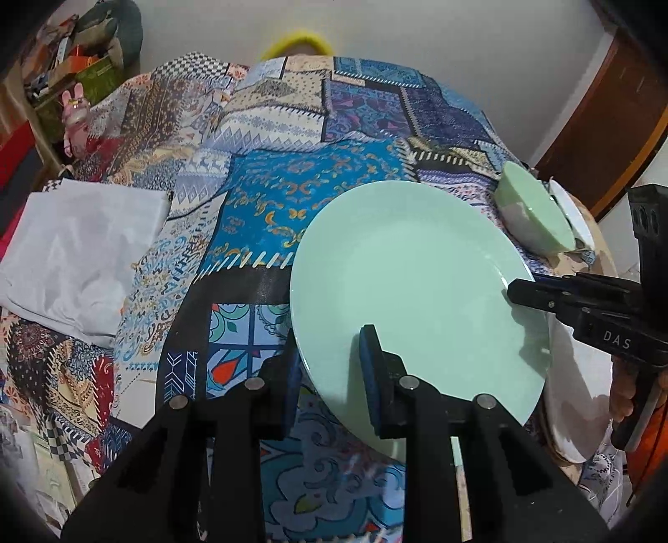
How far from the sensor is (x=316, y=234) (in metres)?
0.14

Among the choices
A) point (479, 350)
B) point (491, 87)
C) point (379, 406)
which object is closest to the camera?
point (379, 406)

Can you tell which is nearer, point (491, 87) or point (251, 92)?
point (251, 92)

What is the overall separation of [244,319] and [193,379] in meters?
0.05

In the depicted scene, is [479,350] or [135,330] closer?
[479,350]

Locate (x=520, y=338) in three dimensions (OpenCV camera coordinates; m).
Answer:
(0.129, 0.047, 0.140)

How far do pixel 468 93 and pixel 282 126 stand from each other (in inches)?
63.16

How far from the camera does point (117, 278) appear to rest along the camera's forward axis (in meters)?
0.28

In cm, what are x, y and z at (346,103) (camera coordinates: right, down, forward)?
(2.7, -37.0, 48.4)

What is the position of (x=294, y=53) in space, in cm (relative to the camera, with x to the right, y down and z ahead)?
(-21.2, -113.0, 97.1)

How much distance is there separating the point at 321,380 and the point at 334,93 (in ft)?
1.95

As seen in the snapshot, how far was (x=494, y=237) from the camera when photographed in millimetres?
175

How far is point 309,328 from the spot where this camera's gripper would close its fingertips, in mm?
22

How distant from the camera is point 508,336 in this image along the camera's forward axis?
141mm

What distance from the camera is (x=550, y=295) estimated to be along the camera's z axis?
0.422 ft

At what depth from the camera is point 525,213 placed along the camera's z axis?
0.21 metres

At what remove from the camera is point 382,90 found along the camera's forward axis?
534mm

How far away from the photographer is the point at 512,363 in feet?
0.43

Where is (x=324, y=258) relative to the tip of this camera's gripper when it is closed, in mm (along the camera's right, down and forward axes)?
(-5, -41, 4)

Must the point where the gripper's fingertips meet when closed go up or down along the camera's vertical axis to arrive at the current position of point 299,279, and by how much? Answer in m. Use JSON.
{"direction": "up", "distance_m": 0.030}

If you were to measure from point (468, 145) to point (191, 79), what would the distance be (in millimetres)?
738

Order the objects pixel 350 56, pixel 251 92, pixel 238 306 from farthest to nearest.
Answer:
pixel 350 56 → pixel 251 92 → pixel 238 306

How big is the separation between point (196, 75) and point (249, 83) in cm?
20.0

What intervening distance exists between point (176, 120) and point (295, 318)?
0.69 meters

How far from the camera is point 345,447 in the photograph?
126mm

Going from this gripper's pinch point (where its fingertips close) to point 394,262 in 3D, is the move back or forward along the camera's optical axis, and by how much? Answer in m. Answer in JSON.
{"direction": "forward", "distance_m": 0.022}
